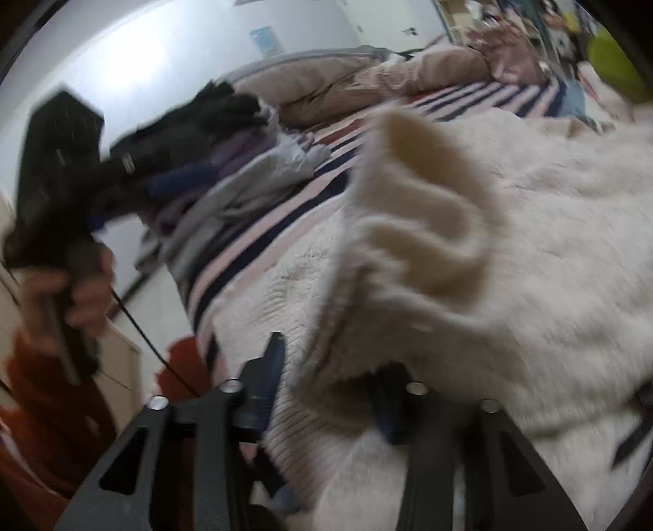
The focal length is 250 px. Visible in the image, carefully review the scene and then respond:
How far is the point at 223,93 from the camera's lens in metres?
0.365

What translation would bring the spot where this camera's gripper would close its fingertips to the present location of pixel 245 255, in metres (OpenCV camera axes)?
(-0.092, -0.061, 0.160)

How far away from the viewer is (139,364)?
1345 mm

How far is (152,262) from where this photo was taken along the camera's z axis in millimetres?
313

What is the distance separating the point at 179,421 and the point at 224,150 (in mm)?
378

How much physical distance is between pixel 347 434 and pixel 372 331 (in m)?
0.057

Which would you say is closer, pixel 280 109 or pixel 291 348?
pixel 291 348

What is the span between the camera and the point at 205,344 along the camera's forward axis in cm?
23.1

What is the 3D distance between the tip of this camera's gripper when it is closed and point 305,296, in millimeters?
51

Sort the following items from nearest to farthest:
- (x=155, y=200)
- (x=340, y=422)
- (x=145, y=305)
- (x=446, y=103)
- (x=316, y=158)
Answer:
1. (x=340, y=422)
2. (x=155, y=200)
3. (x=316, y=158)
4. (x=446, y=103)
5. (x=145, y=305)

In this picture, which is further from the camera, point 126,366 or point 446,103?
point 126,366

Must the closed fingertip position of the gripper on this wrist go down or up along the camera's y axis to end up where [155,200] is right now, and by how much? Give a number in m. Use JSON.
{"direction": "up", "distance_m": 0.100}

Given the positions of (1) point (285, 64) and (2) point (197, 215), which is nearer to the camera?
(2) point (197, 215)

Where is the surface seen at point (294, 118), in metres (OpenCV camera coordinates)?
(-0.086, -0.492, 0.667)

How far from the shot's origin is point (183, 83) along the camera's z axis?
1.601 meters

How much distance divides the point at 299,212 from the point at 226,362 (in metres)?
0.205

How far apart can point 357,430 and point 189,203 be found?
1.121ft

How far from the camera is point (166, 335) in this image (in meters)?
1.324

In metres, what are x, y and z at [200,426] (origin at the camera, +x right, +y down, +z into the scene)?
(-0.035, 0.043, 0.056)

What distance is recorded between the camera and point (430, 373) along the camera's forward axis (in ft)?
0.292

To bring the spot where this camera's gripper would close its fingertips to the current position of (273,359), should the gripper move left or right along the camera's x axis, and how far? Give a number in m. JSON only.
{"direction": "left", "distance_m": 0.020}

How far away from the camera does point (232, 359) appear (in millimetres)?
165

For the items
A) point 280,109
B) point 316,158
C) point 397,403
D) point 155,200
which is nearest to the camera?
point 397,403

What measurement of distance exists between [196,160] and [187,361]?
298mm

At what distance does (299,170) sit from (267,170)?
47 mm

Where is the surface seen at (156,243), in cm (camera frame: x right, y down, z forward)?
(-24.4, -4.9, 31.0)

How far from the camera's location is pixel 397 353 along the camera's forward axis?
0.291 feet
